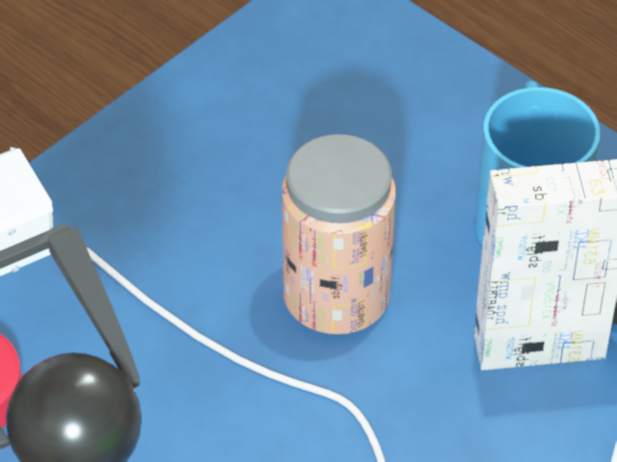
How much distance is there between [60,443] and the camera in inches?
40.25

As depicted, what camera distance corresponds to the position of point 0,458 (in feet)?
4.896

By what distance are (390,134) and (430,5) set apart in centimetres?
103.4

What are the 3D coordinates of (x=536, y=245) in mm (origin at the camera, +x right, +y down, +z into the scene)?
(153, 10, 1438)

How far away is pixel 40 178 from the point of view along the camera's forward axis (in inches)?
65.32

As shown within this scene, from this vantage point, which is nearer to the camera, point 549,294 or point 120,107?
point 549,294

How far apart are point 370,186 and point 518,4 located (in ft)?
4.188

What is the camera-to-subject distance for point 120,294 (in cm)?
158.6

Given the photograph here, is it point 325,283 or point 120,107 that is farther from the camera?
point 120,107

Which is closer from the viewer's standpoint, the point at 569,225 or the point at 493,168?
the point at 569,225

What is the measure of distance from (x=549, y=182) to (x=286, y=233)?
0.652ft

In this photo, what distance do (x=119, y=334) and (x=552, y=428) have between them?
515mm

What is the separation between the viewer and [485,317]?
150.1 centimetres

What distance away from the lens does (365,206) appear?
145.9 cm

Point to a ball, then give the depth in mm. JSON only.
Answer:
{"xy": [73, 412], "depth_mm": 1022}

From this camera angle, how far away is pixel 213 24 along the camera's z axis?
2676mm

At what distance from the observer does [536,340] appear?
59.87 inches

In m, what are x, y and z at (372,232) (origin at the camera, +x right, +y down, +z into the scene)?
(0.044, 0.001, 1.478)
